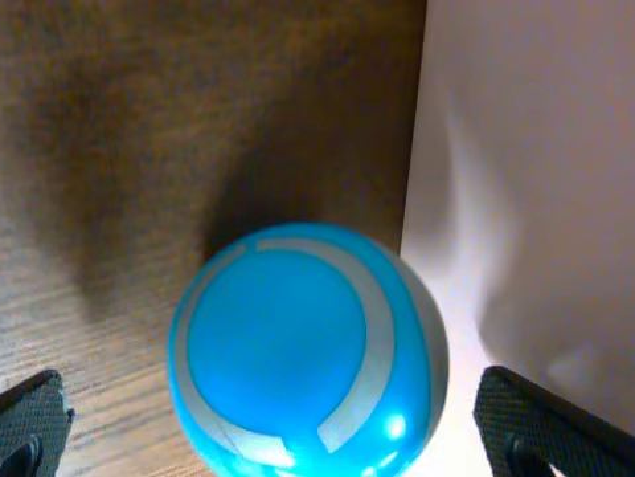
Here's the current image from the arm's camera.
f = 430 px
Prompt: How far are the fingers' ends from the blue ball?
Response: roughly 1 inch

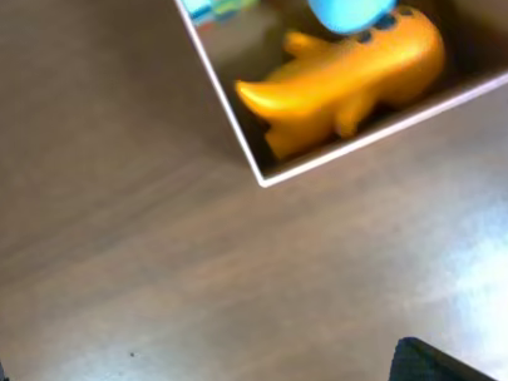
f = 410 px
Prompt: How far are the fingers' ends from the orange toy at [319, 95]?
Response: roughly 9 inches

